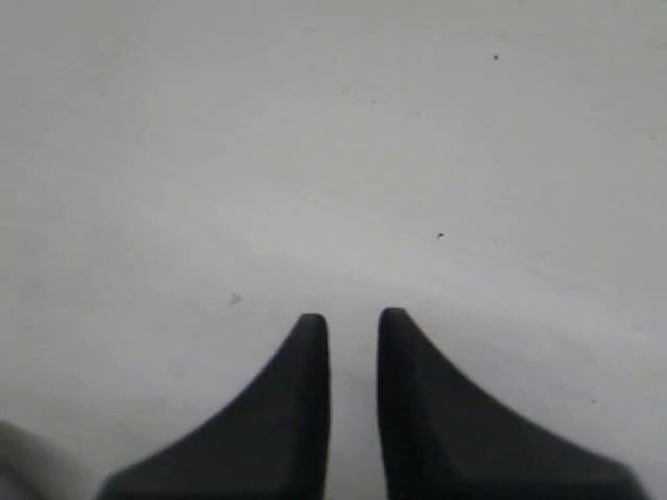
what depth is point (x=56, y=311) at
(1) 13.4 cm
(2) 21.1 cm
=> 2
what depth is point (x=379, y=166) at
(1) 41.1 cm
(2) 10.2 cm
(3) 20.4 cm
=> 3
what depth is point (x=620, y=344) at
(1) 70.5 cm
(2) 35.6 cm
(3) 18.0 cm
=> 3
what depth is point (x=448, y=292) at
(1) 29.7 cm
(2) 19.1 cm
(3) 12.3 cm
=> 2
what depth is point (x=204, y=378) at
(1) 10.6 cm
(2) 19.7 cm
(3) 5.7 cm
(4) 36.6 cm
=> 2
